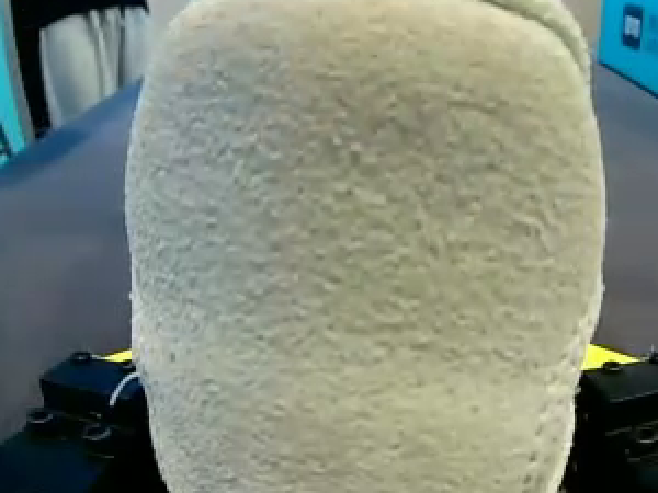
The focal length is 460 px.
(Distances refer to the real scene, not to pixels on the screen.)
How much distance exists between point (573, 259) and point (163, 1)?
2066 millimetres

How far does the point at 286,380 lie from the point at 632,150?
346mm

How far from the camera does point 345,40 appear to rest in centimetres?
4.5

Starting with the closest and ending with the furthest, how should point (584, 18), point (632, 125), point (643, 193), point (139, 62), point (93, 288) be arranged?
point (93, 288) < point (643, 193) < point (632, 125) < point (139, 62) < point (584, 18)

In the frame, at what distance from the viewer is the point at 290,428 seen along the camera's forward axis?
52 millimetres

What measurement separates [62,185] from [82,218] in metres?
0.06

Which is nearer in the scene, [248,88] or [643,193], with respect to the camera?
[248,88]

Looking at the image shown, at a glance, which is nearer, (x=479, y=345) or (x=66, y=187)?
(x=479, y=345)

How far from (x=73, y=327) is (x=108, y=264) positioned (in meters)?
0.05

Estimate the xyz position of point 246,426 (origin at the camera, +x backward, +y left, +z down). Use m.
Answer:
(-0.053, 0.010, 0.022)

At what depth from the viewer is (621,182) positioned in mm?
251

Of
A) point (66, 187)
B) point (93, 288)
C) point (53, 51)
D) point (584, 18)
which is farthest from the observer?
point (584, 18)

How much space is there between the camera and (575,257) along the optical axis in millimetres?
51

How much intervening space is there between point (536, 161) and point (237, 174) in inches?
1.31

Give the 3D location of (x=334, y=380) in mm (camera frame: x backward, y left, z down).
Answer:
(-51, 0, 15)

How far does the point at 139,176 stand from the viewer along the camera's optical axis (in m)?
0.06

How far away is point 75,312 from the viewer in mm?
182

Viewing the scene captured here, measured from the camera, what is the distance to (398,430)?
5.0cm

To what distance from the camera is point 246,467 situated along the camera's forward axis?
2.13 inches

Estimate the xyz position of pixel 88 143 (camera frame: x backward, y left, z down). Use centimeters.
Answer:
(-35.6, 21.0, -8.0)

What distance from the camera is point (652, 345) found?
0.14 meters

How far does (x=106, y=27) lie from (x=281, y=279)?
1.24m

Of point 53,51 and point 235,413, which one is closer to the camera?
point 235,413
